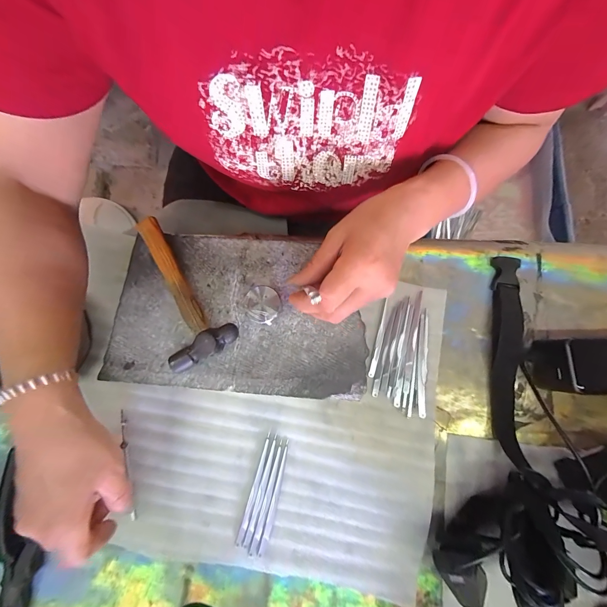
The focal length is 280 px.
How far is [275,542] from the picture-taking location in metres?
0.28

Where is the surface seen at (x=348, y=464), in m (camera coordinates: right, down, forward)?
(0.047, 0.166, 0.295)

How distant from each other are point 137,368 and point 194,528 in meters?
0.18

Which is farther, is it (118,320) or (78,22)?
(118,320)

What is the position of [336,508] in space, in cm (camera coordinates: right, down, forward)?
(3.4, 20.9, 29.1)

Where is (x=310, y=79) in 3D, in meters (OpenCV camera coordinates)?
(0.005, -0.159, 0.201)

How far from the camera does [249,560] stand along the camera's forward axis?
281 mm

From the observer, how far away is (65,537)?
21.7 centimetres

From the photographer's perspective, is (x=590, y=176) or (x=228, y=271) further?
(x=590, y=176)

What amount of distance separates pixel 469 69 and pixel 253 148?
0.17m

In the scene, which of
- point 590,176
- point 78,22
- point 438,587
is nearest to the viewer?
point 78,22

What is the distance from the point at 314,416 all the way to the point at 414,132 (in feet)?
0.93

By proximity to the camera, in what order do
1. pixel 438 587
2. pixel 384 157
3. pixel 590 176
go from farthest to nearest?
pixel 590 176
pixel 438 587
pixel 384 157

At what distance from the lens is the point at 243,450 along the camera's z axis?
11.94 inches

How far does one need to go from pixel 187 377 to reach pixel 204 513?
15.0cm

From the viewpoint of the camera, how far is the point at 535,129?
0.28m

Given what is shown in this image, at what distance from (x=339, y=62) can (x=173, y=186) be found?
397mm

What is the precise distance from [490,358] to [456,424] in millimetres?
82

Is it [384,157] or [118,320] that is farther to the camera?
[118,320]

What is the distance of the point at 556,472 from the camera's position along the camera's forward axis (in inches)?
11.37

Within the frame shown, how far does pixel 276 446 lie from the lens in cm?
30.0

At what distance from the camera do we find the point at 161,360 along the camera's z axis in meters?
0.27

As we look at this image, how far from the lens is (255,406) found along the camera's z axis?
0.31 m
